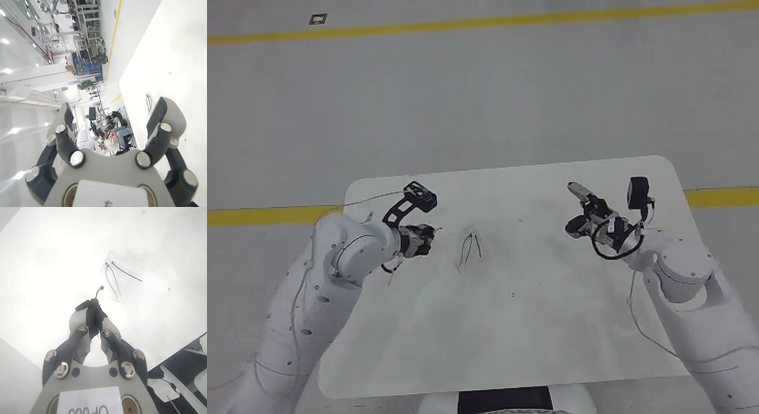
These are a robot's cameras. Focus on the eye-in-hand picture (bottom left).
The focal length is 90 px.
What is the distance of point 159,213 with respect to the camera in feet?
0.736

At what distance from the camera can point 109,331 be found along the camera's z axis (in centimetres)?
9.4

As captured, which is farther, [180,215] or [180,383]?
[180,383]

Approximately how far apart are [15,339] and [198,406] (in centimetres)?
63.6

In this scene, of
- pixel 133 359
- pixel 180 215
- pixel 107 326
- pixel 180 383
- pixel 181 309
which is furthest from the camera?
pixel 180 383

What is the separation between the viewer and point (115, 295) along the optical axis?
0.259 m

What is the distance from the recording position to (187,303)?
29.3 cm

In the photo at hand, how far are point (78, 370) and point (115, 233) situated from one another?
291mm

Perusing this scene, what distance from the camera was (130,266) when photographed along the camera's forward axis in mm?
245

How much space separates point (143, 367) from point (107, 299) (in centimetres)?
20.5

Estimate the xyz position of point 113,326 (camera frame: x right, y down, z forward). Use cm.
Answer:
(1.1, 1.9, 10.3)

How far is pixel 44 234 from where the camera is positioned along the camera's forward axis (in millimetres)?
203

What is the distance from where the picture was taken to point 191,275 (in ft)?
0.892

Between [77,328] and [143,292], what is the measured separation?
0.239 meters

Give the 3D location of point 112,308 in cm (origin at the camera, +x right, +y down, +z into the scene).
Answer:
(2.7, -0.5, 26.8)

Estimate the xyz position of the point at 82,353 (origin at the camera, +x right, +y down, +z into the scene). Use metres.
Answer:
(-0.021, 0.043, 0.086)

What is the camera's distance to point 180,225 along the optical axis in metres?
0.237

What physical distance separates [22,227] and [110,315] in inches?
12.47

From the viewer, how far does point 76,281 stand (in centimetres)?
23.7

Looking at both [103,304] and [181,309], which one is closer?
[103,304]

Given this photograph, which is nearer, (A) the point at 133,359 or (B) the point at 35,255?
(A) the point at 133,359

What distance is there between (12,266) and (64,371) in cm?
30.5

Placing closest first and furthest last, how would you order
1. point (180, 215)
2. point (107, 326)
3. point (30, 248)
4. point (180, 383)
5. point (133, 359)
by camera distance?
point (133, 359)
point (107, 326)
point (30, 248)
point (180, 215)
point (180, 383)
